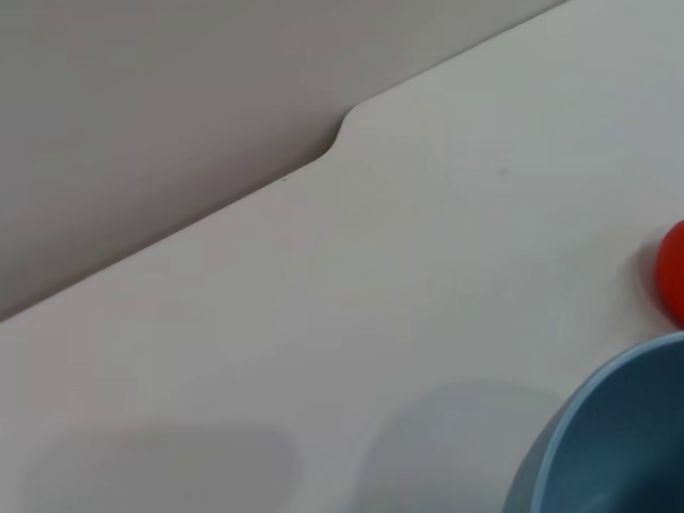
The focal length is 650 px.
Query: Can you see whether point (587, 150) or the red-orange round fruit is farther from the camera?
Result: point (587, 150)
